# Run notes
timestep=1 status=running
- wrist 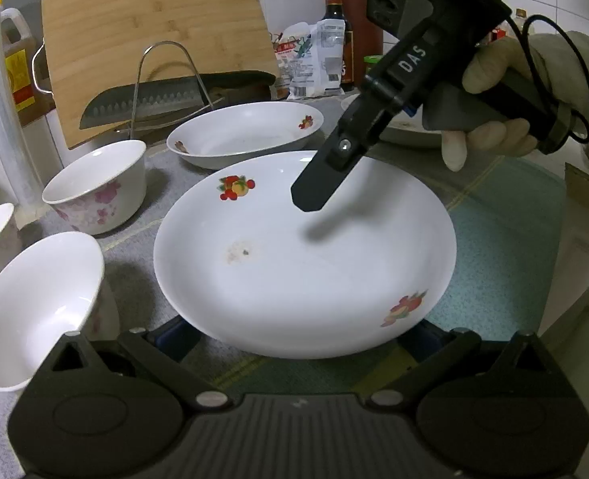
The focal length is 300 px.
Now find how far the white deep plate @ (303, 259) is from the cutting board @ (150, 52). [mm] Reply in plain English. About 375 mm, straight-line.
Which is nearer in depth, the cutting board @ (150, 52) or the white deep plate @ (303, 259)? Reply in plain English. I'd say the white deep plate.
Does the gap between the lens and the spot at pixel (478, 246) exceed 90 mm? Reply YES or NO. YES
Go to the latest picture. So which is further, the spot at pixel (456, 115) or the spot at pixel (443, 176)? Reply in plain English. That's the spot at pixel (443, 176).
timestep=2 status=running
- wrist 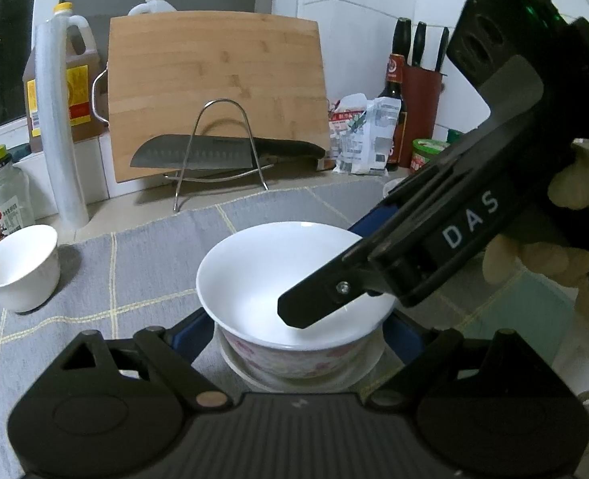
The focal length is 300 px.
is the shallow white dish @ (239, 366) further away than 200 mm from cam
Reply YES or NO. NO
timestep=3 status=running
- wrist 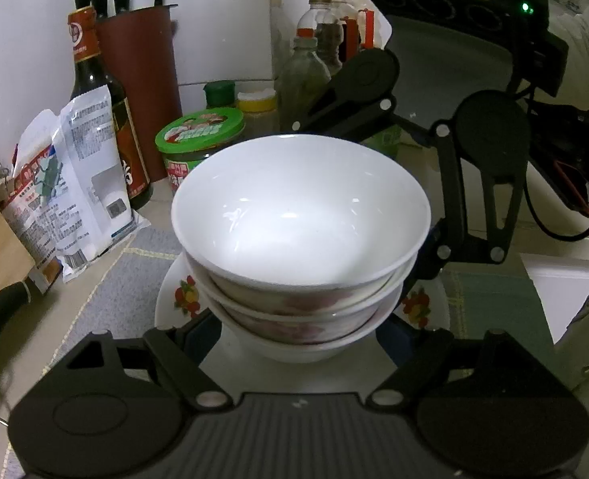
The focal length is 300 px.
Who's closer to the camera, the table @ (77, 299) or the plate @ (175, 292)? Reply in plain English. The plate is the nearer one.
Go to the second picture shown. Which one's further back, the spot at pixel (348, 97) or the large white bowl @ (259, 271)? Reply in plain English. The spot at pixel (348, 97), by depth.
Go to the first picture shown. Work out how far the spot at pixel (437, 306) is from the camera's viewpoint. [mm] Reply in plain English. 154 mm.
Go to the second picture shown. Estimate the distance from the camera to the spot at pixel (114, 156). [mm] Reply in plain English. I'd say 338 mm.
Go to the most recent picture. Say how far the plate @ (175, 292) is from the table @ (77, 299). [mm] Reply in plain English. Roughly 133 mm in a straight line.
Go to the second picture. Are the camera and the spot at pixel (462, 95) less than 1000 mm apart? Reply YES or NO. YES
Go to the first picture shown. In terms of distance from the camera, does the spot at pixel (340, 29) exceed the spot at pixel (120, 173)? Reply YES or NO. YES
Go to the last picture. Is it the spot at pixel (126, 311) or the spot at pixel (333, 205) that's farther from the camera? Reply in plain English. The spot at pixel (126, 311), I'd say.
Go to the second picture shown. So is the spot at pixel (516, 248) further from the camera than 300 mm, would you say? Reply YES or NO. NO
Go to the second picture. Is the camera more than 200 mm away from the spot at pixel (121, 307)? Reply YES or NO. YES
